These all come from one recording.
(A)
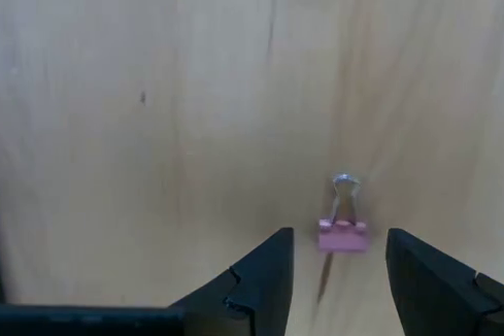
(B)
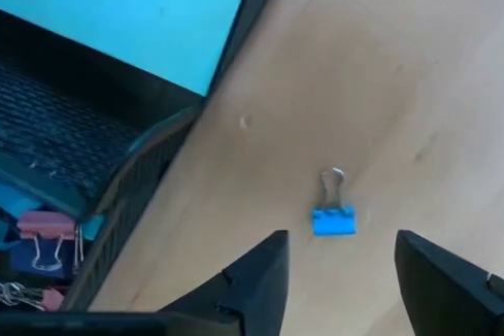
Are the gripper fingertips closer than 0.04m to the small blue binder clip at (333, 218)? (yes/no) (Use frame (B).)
Yes
